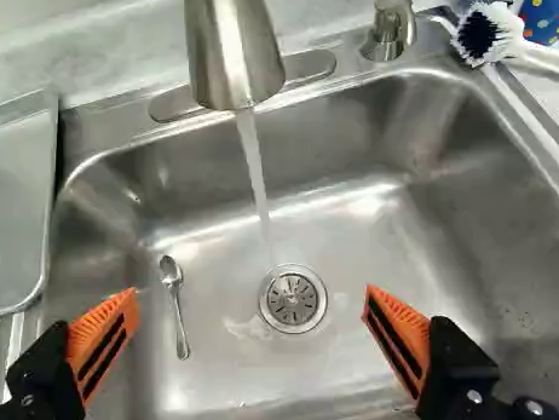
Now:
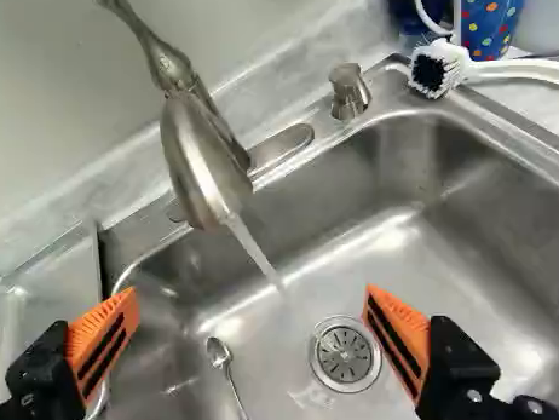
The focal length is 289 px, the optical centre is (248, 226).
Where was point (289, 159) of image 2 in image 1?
[303, 86]
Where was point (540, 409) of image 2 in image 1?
on the gripper
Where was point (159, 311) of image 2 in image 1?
[116, 215]
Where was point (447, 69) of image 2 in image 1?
[498, 37]
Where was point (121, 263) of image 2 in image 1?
[83, 151]
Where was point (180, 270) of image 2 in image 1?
[146, 180]
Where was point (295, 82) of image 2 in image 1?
out of view
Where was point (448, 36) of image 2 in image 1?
[508, 3]
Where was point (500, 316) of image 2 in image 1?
[442, 297]
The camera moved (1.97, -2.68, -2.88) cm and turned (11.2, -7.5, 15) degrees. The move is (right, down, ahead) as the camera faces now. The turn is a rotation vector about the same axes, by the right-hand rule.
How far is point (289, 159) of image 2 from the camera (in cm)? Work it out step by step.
Same point in image 1: (303, 86)
Lens distortion: small
With the camera's turn undone = (303, 86) rotated by (-11.2, 7.5, -15) degrees = (308, 134)
Shift in y = 134 - 159 = -25 px
Pixels from centre = 134 - 226 = -92 px
Depth = (focal length * move down - pixels from centre * move ahead) / shift = (289 * (-2.68) - (-92) * (-2.88)) / (-25) = (-774.52 - 264.96) / (-25) = -1039.48 / (-25) = 41.6 cm
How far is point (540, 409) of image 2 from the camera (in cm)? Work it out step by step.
Same point in image 1: it moves with the camera, so can't triangulate
Estimated depth: about 9.6 cm
